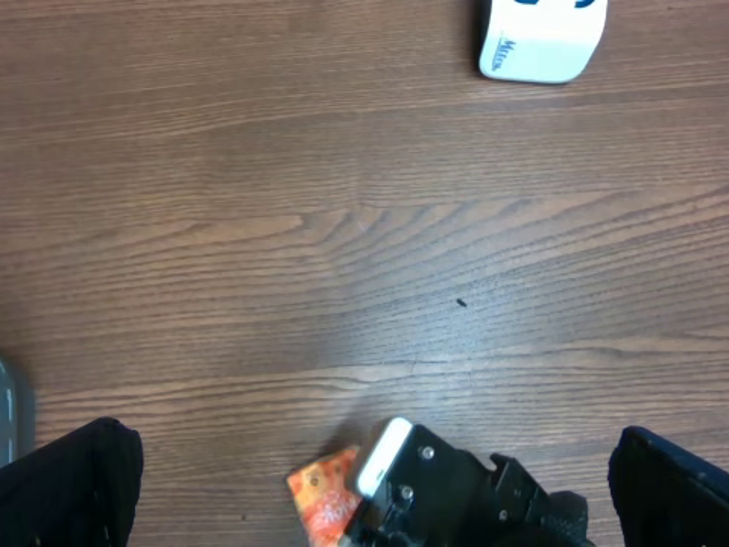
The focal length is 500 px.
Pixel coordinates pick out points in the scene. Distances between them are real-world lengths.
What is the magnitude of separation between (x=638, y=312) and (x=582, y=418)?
9.6 centimetres

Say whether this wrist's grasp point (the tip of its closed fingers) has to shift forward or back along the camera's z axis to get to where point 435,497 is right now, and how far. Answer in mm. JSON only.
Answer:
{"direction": "forward", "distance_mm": 126}

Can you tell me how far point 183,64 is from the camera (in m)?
0.430

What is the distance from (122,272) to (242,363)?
4.70 inches

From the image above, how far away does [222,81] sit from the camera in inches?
16.78

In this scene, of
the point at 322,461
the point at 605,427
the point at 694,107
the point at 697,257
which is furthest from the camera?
the point at 694,107

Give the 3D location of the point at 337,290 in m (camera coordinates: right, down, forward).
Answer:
(-0.020, 0.013, 0.382)

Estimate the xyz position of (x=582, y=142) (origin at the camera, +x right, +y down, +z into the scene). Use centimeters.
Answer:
(18.6, -11.2, 41.7)

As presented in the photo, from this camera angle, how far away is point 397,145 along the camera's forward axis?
16.28 inches

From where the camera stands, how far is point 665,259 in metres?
0.393

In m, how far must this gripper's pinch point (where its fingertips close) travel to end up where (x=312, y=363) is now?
0.278

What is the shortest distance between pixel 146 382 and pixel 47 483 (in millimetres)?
316

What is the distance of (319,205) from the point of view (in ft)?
1.310

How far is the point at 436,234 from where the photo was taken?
0.394 meters

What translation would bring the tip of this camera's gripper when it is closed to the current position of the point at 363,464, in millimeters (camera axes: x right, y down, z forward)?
(-1, 52, 128)

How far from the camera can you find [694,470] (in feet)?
0.242

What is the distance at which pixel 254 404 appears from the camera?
0.361 m

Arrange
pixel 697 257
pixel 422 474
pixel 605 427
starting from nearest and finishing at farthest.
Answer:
pixel 422 474, pixel 605 427, pixel 697 257

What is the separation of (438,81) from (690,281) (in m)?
0.266

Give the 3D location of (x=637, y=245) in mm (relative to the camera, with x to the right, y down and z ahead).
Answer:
(221, -23, 395)

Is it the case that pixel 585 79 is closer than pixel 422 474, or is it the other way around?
pixel 422 474

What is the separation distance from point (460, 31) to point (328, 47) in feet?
0.395

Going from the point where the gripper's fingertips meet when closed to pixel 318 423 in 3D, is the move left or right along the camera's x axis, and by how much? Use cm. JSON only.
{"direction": "left", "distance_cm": 3.4}

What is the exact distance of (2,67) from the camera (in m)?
0.427

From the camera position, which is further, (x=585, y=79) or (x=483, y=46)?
(x=585, y=79)

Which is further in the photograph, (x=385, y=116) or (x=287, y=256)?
(x=385, y=116)

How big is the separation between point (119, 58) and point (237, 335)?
0.269m
